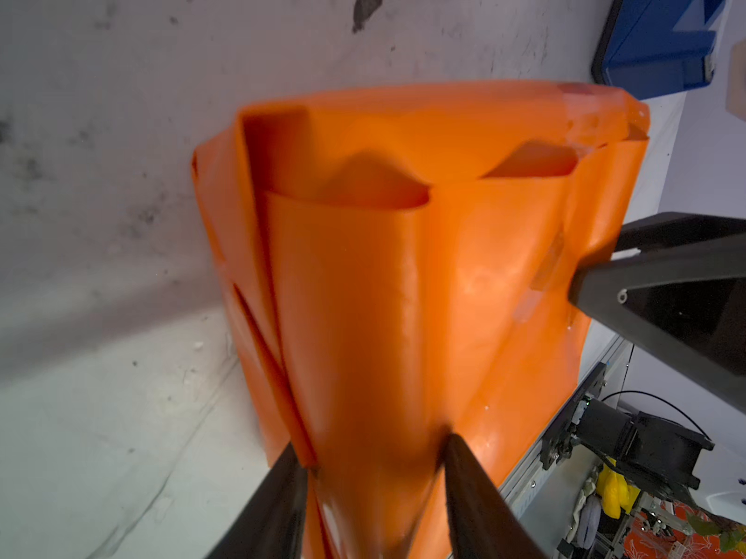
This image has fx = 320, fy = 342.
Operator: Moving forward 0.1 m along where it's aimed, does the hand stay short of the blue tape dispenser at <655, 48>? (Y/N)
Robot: Y
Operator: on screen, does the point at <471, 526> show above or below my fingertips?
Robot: below
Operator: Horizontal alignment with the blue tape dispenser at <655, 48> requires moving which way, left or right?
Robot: right
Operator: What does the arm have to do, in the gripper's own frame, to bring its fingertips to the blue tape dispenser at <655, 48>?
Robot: right: 0.201 m, up: 0.123 m, forward: 0.205 m
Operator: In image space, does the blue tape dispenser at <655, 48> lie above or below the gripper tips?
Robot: above
